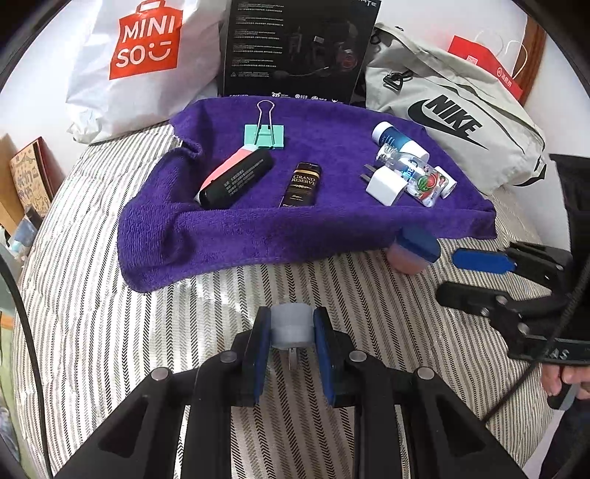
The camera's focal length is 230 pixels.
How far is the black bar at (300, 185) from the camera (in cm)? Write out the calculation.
True span: about 2.5 cm
Endpoints: (289, 182), (318, 192)
Apparent span = sqrt((318 - 289)^2 + (192 - 182)^2) = 31 px
Distance from the camera = focal length * true span / apparent span = 230 * 2.5 / 31 = 18.5 cm
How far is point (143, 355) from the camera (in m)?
0.105
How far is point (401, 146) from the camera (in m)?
0.230
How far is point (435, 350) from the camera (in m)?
0.132
